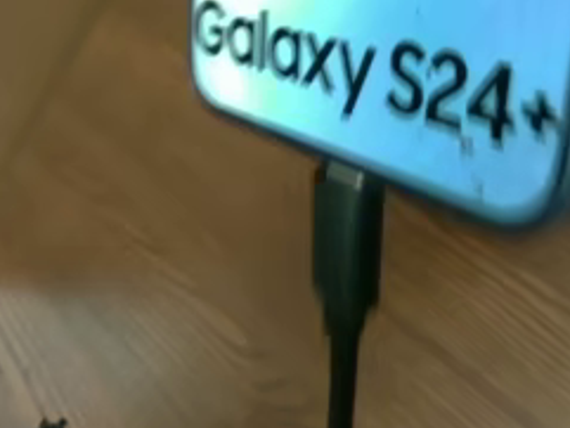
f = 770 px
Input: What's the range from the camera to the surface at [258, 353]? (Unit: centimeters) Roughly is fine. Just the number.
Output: 62
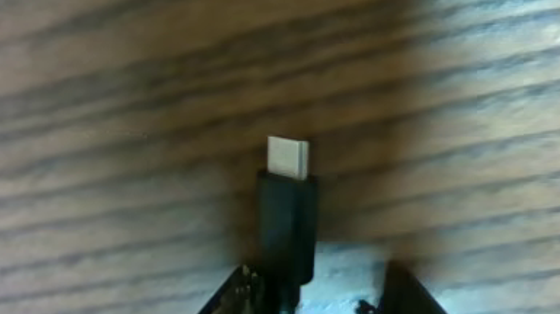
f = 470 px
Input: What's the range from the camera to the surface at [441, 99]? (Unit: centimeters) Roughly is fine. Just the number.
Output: 8
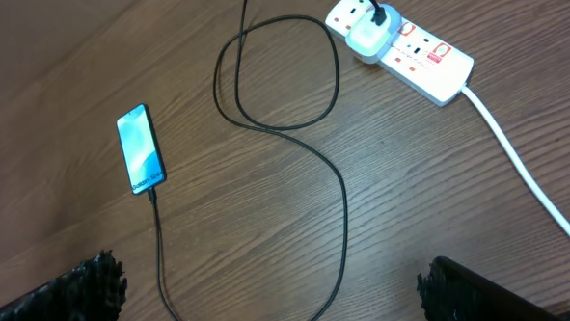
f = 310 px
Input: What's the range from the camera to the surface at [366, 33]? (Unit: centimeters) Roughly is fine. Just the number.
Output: 40
